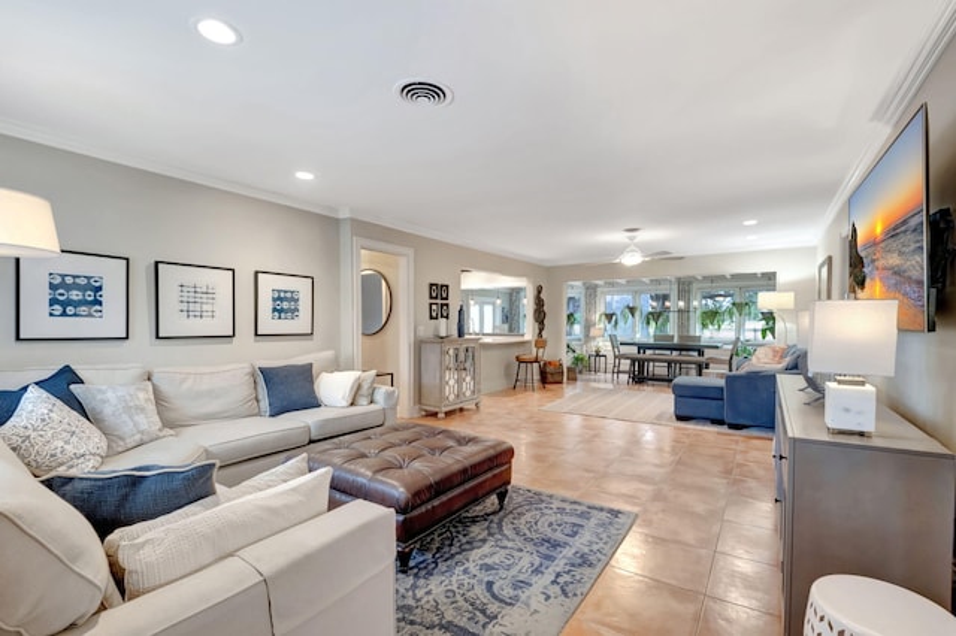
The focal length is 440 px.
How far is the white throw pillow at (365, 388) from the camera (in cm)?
402.7
